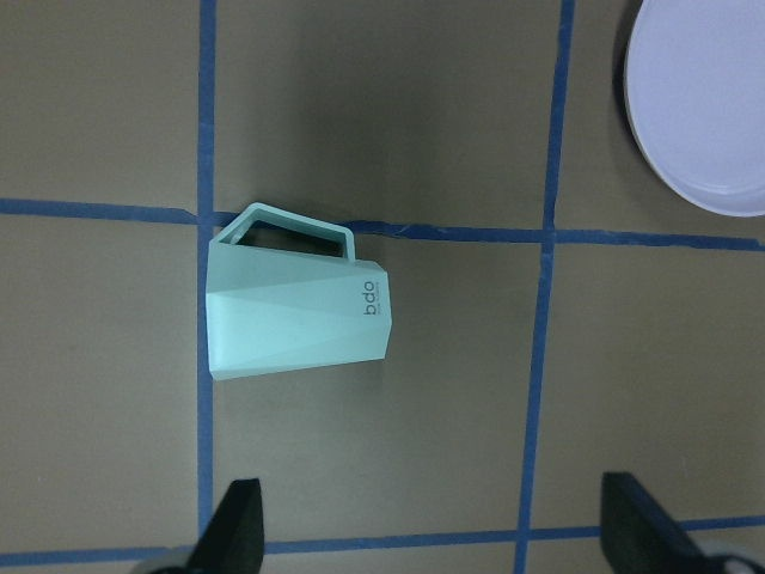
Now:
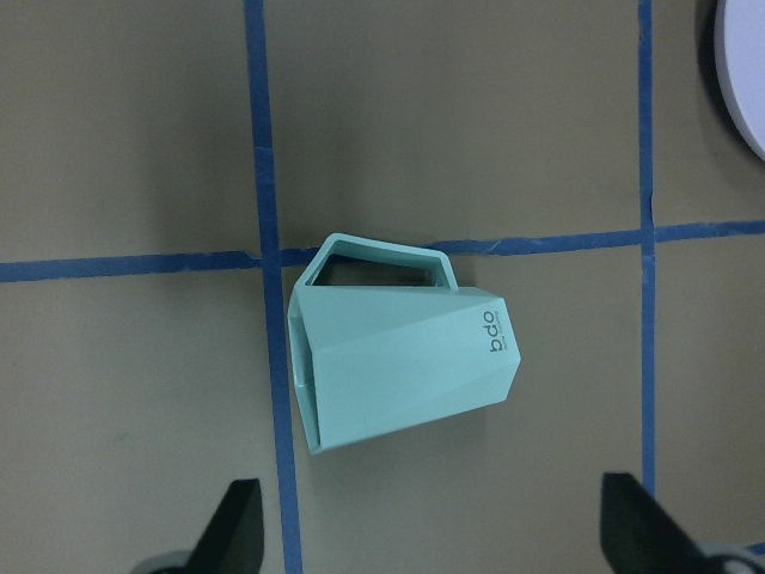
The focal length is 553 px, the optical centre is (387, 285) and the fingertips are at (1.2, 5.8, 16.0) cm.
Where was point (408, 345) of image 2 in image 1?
[291, 299]
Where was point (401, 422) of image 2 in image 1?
[277, 362]
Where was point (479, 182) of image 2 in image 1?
[395, 173]
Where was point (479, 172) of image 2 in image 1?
[396, 164]
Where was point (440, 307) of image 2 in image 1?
[327, 273]
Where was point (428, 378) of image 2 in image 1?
[305, 328]
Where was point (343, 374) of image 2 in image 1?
[230, 315]
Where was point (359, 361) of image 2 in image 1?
[245, 306]
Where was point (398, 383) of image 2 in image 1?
[278, 328]
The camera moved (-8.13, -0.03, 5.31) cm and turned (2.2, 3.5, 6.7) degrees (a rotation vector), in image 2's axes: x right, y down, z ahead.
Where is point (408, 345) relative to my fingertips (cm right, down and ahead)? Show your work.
Match in image 1: (291, 299)
Lens distortion: small
Without the rotation = (291, 299) rotated by (-2.2, -3.5, -6.7) degrees = (259, 334)
Parallax in x = 259 − 408 = -149 px
Pixels from centre = 259 − 387 = -128 px
Depth = (focal length × move right − pixels from centre × move ahead) ÷ parallax = (553 × (-8.13) − (-128) × 5.31) ÷ (-149) = (-4495.89 − (-679.68)) ÷ (-149) = -3816.21 ÷ (-149) = 25.6 cm
Right of the camera = (x − centre x) × depth ÷ focal length = (408 − 387) × 25.6 ÷ 553 = 1.0 cm
Down from the camera = (y − centre y) × depth ÷ focal length = (345 − 285) × 25.6 ÷ 553 = 2.8 cm
From the fingertips = (right, down, depth) − fingertips = (1.0, 2.8, 25.6) − (1.2, 5.8, 16.0) = (-0.2, -3.0, 9.6) cm
Between the fingers? no
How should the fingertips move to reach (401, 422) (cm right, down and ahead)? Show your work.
Match in image 1: (277, 362)
Lens distortion: small
Without the rotation = (277, 362) rotated by (-2.2, -3.5, -6.7) degrees = (252, 400)
Parallax in x = 252 − 401 = -149 px
Pixels from centre = 252 − 387 = -135 px
Depth = (focal length × move right − pixels from centre × move ahead) ÷ parallax = (553 × (-8.13) − (-135) × 5.31) ÷ (-149) = (-4495.89 − (-716.85)) ÷ (-149) = -3779.04 ÷ (-149) = 25.4 cm
Right of the camera = (x − centre x) × depth ÷ focal length = (401 − 387) × 25.4 ÷ 553 = 0.6 cm
Down from the camera = (y − centre y) × depth ÷ focal length = (422 − 285) × 25.4 ÷ 553 = 6.3 cm
From the fingertips = (right, down, depth) − fingertips = (0.6, 6.3, 25.4) − (1.2, 5.8, 16.0) = (-0.6, 0.5, 9.4) cm
Between the fingers? no
